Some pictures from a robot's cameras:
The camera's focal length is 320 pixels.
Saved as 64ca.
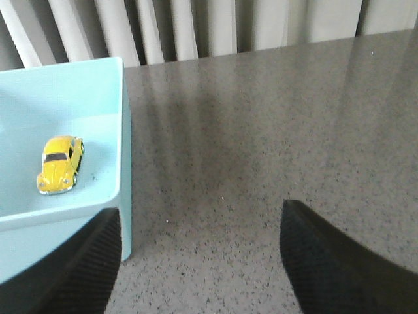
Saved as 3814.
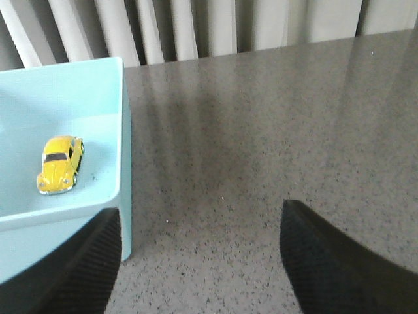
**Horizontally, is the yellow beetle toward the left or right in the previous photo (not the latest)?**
left

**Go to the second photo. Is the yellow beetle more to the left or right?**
left

